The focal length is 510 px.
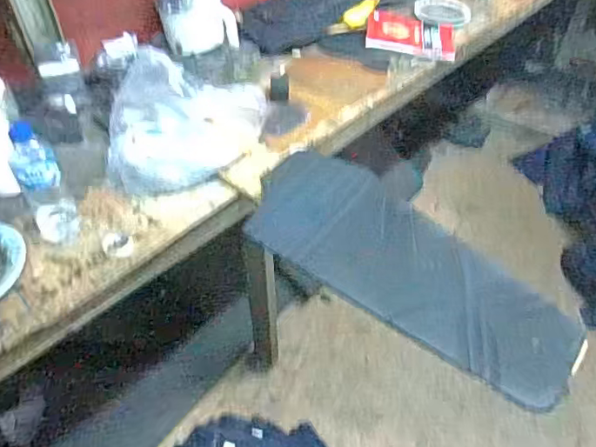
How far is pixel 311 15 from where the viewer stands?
4.664 feet

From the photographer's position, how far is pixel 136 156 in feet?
3.08

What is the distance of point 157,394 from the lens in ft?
5.17

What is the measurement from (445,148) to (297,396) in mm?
1324

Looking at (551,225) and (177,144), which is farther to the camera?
(551,225)

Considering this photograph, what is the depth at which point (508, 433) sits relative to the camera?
1.52m

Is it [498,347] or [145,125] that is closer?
[498,347]

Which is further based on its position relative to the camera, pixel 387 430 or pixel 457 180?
pixel 457 180

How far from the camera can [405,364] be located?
5.349ft

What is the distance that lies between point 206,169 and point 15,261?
0.35 metres

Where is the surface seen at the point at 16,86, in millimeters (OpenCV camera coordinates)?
(-574, -285, 1044)

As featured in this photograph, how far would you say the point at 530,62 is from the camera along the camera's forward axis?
100.48 inches

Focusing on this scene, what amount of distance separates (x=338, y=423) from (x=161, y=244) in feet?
2.91

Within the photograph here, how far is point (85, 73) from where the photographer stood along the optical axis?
44.47 inches

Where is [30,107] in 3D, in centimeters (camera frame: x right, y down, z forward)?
(-55.0, -24.6, 106.0)

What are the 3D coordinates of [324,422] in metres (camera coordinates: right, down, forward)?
(0.082, 0.557, 1.552)

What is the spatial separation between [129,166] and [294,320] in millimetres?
908

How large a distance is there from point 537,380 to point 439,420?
885 mm

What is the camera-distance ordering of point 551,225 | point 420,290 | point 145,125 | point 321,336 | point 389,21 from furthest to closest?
point 551,225 → point 321,336 → point 389,21 → point 145,125 → point 420,290

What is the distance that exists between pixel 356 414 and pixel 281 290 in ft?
1.39

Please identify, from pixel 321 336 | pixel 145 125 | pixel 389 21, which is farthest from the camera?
pixel 321 336

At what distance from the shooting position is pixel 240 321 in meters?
1.64

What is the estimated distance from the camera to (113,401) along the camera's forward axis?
1.54m
